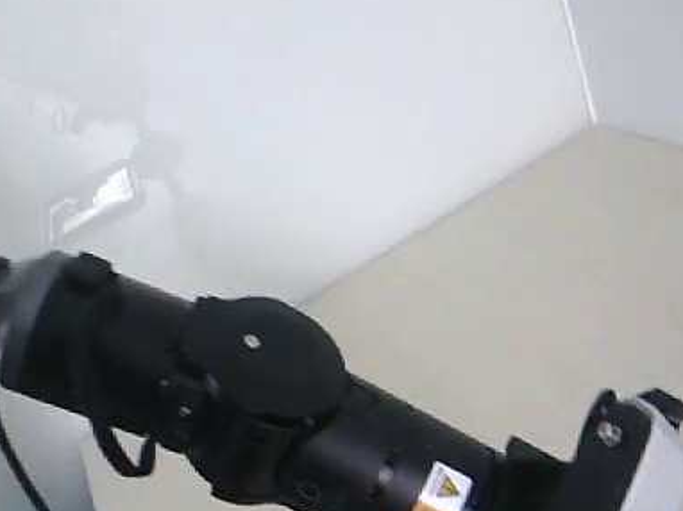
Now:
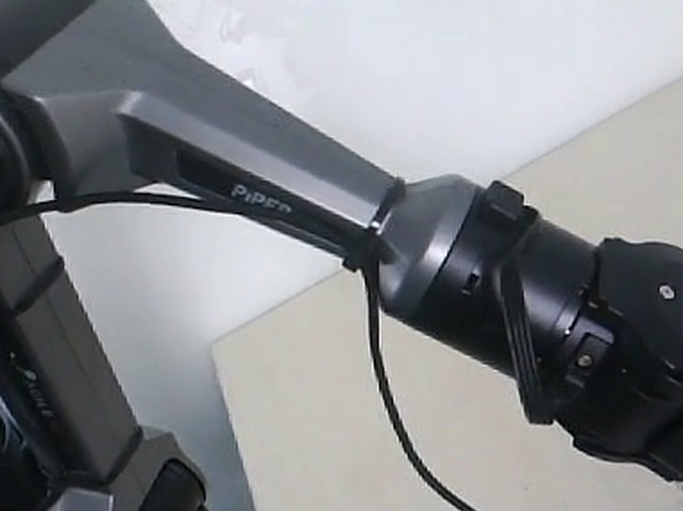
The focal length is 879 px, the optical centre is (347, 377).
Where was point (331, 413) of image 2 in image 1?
[201, 510]
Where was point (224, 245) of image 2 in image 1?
hidden
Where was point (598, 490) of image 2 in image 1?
out of view
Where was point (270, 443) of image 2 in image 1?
out of view
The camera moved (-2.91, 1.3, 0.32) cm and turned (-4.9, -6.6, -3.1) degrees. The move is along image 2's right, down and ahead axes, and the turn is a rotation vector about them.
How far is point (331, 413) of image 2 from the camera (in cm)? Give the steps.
Match in image 1: (201, 510)
Lens distortion: small
Without the rotation = (201, 510) rotated by (4.9, 6.6, 3.1) degrees = (300, 427)
Parallax in x = 300 - 331 = -31 px
Pixels from centre = 300 - 347 = -47 px
Depth = (focal length × move right - pixels from centre × move ahead) / parallax = (879 × (-2.91) - (-47) × 0.32) / (-31) = (-2557.89 - (-15.04)) / (-31) = -2542.85 / (-31) = 82.0 cm
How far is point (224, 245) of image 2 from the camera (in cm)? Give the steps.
Match in image 1: hidden, so can't triangulate
Estimated depth ≈ 95.2 cm
